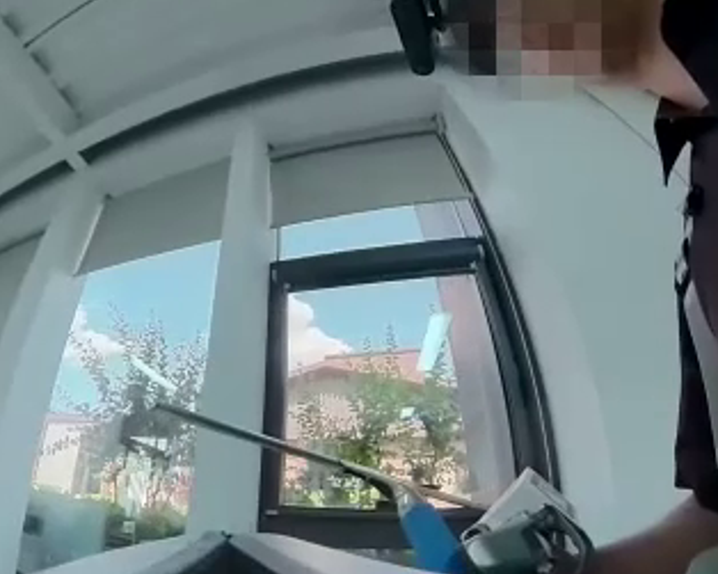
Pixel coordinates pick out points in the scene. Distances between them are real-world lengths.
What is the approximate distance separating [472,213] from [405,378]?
615mm

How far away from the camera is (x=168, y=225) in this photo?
1279 mm

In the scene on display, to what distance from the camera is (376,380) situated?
1.074 m

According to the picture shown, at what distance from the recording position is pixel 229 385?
2.362 feet

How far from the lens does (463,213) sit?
1.359m

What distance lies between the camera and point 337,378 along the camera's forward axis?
1.074 m

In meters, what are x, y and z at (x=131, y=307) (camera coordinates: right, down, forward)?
(-0.888, 0.050, 1.181)

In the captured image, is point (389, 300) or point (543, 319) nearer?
point (543, 319)

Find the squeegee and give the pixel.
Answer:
(270, 444)

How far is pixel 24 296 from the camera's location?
0.975m

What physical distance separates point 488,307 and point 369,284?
40.0 centimetres

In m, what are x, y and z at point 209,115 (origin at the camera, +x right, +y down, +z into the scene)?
(-0.621, -0.822, 1.475)

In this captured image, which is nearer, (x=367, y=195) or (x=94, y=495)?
(x=94, y=495)

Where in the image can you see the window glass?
(362, 392)

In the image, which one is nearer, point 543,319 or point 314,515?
point 314,515

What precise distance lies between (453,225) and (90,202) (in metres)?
1.620

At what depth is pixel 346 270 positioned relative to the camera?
118.4cm

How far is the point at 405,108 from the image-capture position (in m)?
1.497

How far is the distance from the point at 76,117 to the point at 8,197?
781mm
